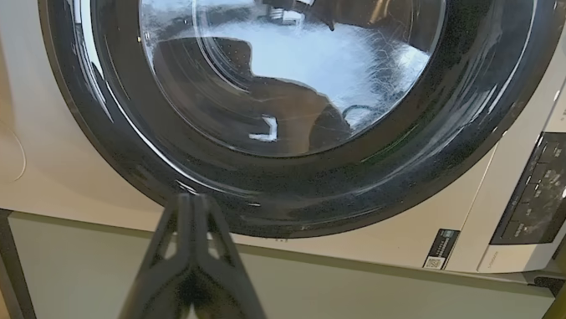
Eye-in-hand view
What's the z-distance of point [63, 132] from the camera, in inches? 19.0
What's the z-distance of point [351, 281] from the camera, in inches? 22.7
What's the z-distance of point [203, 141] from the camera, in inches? 18.5
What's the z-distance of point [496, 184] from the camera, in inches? 19.5
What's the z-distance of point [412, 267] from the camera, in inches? 21.8
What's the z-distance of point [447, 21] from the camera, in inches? 16.4
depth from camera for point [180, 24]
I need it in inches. 16.7
